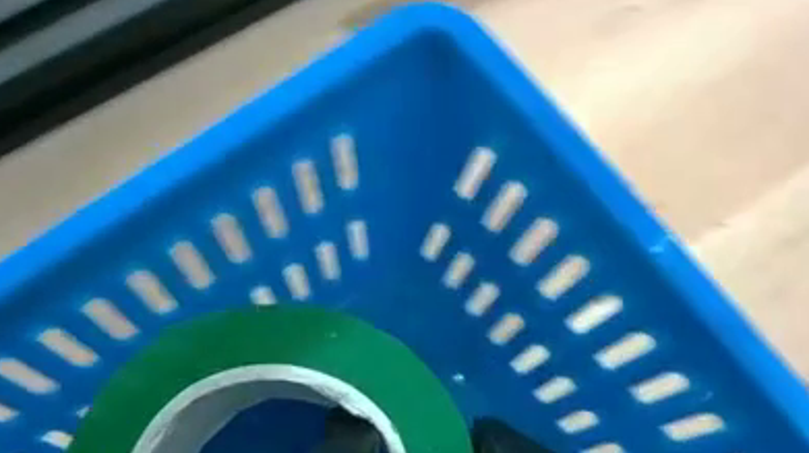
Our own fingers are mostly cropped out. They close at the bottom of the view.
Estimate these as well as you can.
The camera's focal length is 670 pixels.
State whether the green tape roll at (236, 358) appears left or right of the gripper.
left
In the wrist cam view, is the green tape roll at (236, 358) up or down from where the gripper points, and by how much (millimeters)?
17 mm up
